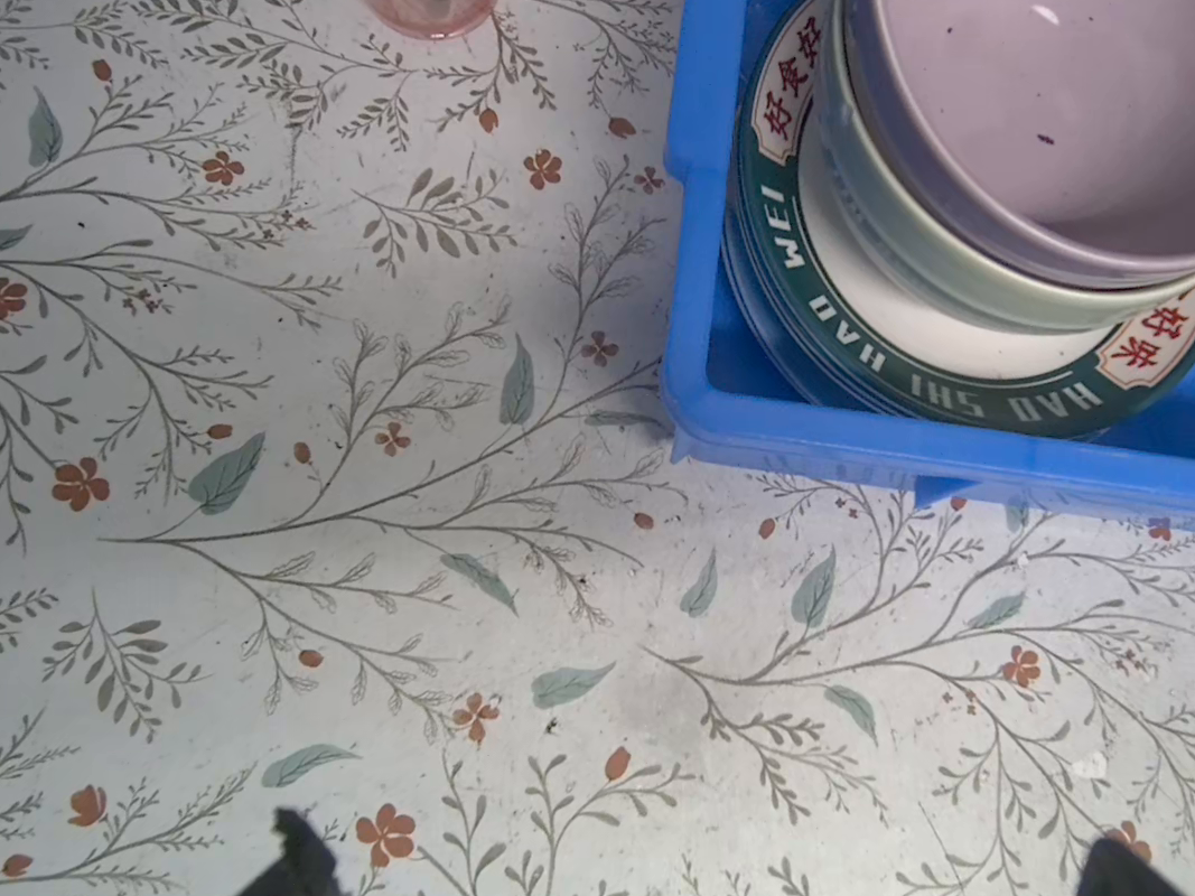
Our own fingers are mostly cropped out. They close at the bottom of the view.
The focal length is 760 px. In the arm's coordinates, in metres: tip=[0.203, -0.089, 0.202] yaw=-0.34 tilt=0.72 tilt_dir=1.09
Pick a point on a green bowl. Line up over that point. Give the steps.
Green bowl: pixel (878, 236)
Spot straight below the gripper: (630, 740)
Gap right in the image ≈ 0.076 m
Gap up in the image ≈ 0.153 m
Image right, in the arm's axes = (cos(yaw), sin(yaw)) = (cos(-0.34), sin(-0.34)) = (0.943, -0.333)
Image up, in the arm's axes = (-sin(yaw), cos(yaw)) = (0.333, 0.943)
Move = gap right × image right + gap up × image up = 0.076 × (0.943, -0.333) + 0.153 × (0.333, 0.943) = (0.123, 0.119) m
New position = tip + move = (0.203, -0.089) + (0.123, 0.119) = (0.326, 0.030) m
Distance to move = √(0.123² + 0.119²) = 0.171 m
Lined up before the move (within 0.02 m)? 0.171 ≥ 0.02, so no
